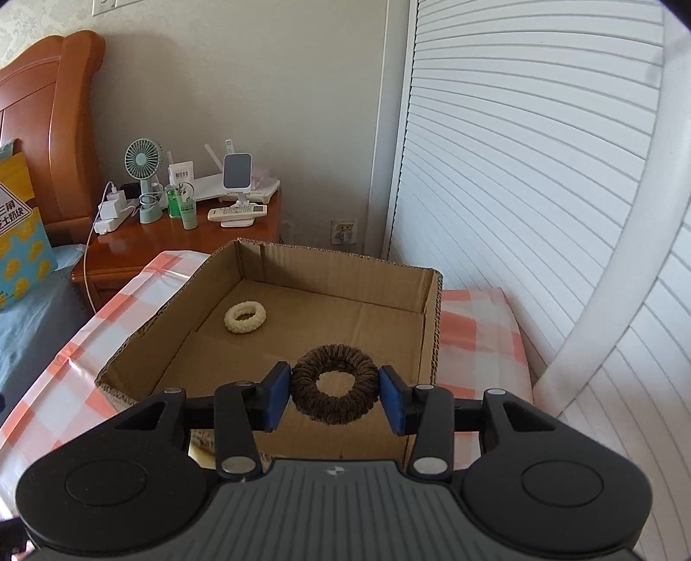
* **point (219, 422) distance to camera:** 7 centimeters
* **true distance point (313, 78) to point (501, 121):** 58 centimeters
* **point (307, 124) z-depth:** 85 centimeters
